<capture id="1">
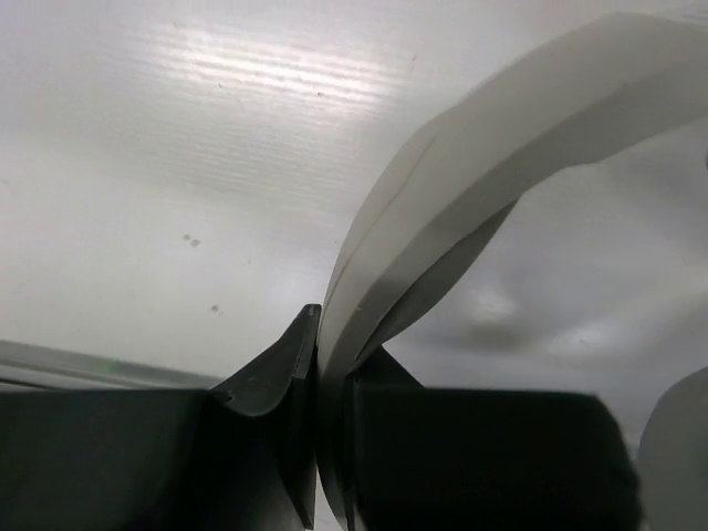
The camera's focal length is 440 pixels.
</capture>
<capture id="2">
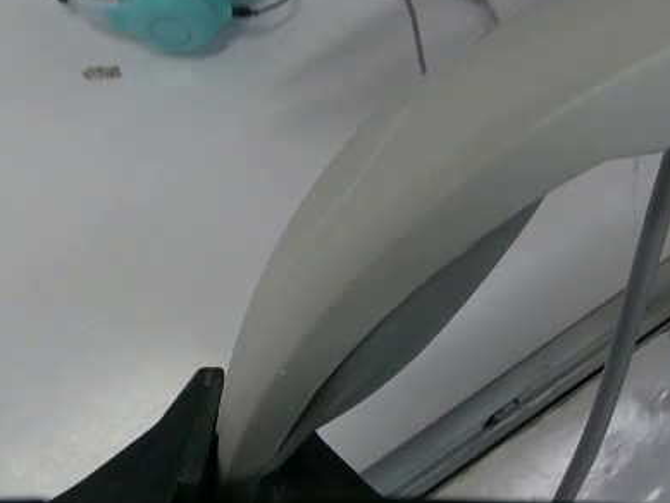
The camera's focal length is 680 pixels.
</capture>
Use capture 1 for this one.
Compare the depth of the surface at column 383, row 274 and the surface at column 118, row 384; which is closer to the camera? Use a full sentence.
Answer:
Between the surface at column 383, row 274 and the surface at column 118, row 384, the one that comes first in depth is the surface at column 383, row 274.
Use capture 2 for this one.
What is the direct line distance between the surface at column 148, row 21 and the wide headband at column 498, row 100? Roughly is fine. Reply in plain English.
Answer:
Straight-line distance, the surface at column 148, row 21 to the wide headband at column 498, row 100: 500mm.
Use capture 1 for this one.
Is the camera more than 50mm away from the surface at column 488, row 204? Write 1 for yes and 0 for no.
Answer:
1
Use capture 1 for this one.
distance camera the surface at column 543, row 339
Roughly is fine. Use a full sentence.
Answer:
The surface at column 543, row 339 appears at a camera distance of 237mm.
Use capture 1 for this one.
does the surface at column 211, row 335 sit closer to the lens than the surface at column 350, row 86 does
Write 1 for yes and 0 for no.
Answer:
0
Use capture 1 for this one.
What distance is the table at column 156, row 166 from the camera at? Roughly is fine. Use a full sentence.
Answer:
The image puts the table at column 156, row 166 at a depth of 222mm.
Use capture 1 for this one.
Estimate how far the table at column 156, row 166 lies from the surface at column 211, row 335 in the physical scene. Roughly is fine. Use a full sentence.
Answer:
In the real scene, the surface at column 211, row 335 and the table at column 156, row 166 are separated by 98mm, point to point.
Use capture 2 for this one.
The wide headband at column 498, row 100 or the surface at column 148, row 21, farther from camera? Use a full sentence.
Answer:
Of the pair the wide headband at column 498, row 100 and the surface at column 148, row 21, the one farther out is the surface at column 148, row 21.
